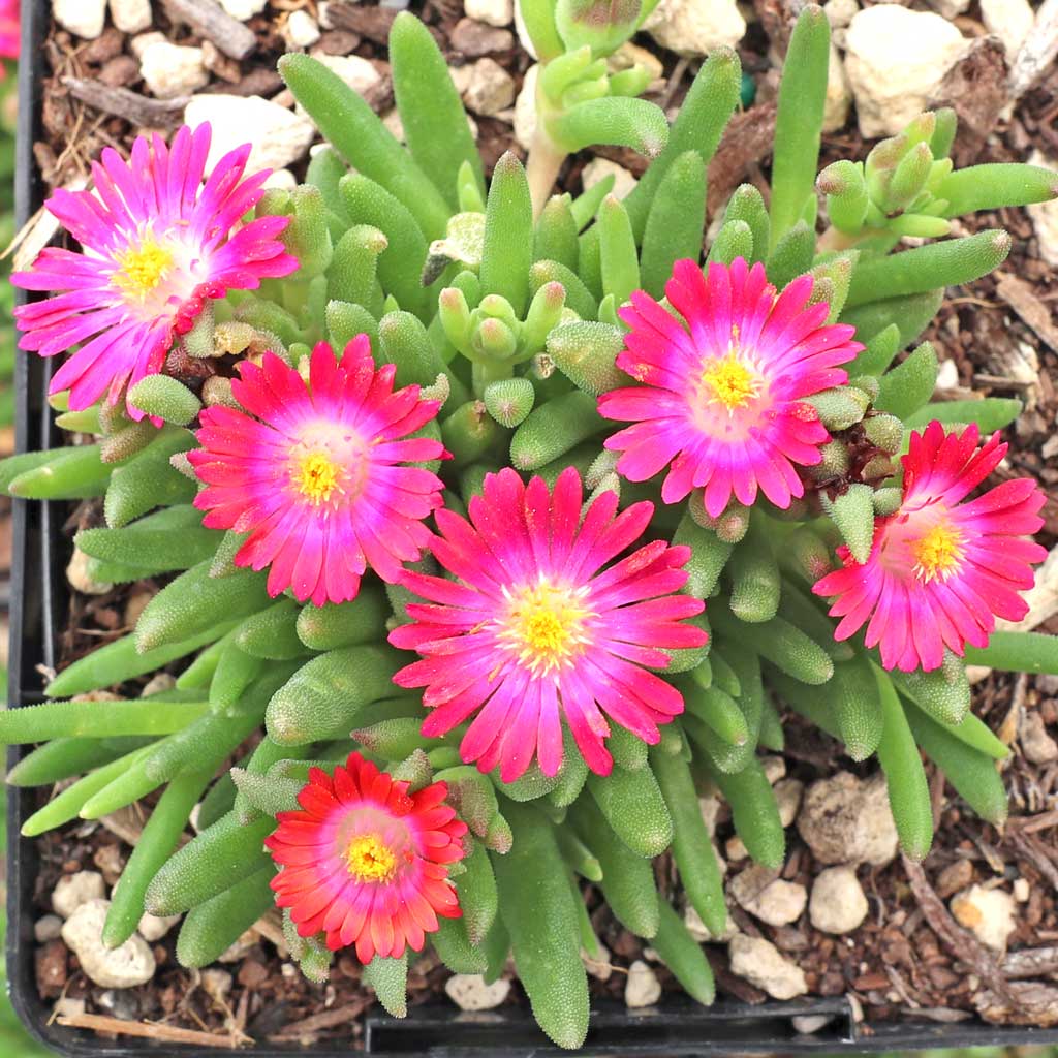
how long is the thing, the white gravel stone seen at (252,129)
0.018 m
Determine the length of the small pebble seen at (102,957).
0.013 m
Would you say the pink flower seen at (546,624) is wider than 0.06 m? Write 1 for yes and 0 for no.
0
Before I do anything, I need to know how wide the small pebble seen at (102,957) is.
0.008 m
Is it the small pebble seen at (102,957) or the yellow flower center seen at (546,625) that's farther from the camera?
the small pebble
